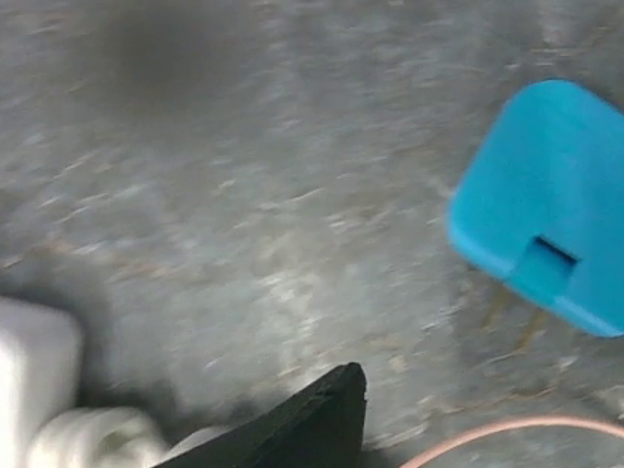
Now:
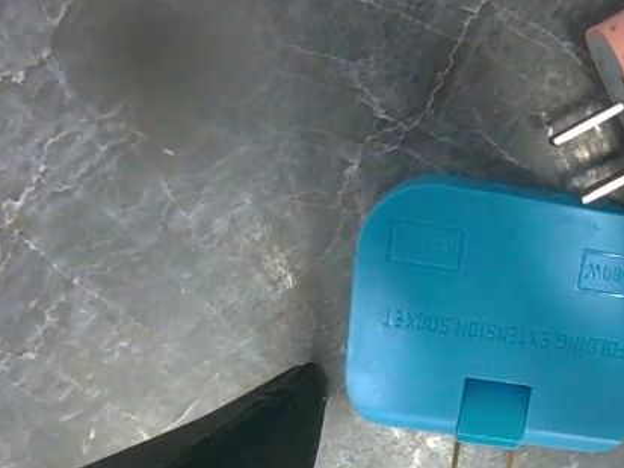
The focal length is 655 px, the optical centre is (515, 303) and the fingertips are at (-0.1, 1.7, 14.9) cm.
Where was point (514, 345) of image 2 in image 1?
[580, 223]
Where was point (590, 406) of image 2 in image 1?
[611, 291]
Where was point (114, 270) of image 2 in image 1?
[314, 67]
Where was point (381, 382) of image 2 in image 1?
[474, 214]
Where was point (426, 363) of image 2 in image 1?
[512, 212]
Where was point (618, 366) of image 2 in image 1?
out of view
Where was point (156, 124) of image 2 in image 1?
out of view
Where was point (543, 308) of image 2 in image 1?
[610, 203]
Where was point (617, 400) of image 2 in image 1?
out of view
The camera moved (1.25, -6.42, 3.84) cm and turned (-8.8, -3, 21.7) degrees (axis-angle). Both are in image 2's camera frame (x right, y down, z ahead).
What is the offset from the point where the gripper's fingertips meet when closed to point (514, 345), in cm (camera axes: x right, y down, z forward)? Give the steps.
Match in image 1: (580, 223)
Lens distortion: small
Corrected for the turn = (580, 223) rotated by (8.8, 3, -21.7) degrees = (562, 94)
Disparity in y = 94 - 345 = -251 px
Pixels from centre = 94 - 303 = -209 px
Depth = (focal length * move down - pixels from centre * move ahead) / disparity = (655 * (-6.42) - (-209) * 3.84) / (-251) = (-4205.1 - (-802.56)) / (-251) = -3402.54 / (-251) = 13.6 cm
Right of the camera = (x - centre x) * depth / focal length = (514 - 515) * 13.6 / 655 = 0.0 cm
Down from the camera = (y - centre y) * depth / focal length = (345 - 303) * 13.6 / 655 = 0.9 cm
From the fingertips = (right, down, depth) - fingertips = (0.0, 0.9, 13.6) - (-0.1, 1.7, 14.9) = (0.1, -0.8, -1.3) cm
Between the fingers? maybe
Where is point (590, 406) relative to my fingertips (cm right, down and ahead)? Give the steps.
Match in image 1: (611, 291)
Lens distortion: small
Corrected for the turn = (611, 291) rotated by (8.8, 3, -21.7) degrees = (617, 149)
Disparity in y = 149 - 406 = -257 px
Pixels from centre = 149 - 303 = -154 px
Depth = (focal length * move down - pixels from centre * move ahead) / disparity = (655 * (-6.42) - (-154) * 3.84) / (-257) = (-4205.1 - (-591.36)) / (-257) = -3613.74 / (-257) = 14.1 cm
Right of the camera = (x - centre x) * depth / focal length = (590 - 515) * 14.1 / 655 = 1.6 cm
Down from the camera = (y - centre y) * depth / focal length = (406 - 303) * 14.1 / 655 = 2.2 cm
From the fingertips = (right, down, depth) - fingertips = (1.6, 2.2, 14.1) - (-0.1, 1.7, 14.9) = (1.7, 0.5, -0.8) cm
Between the fingers? yes
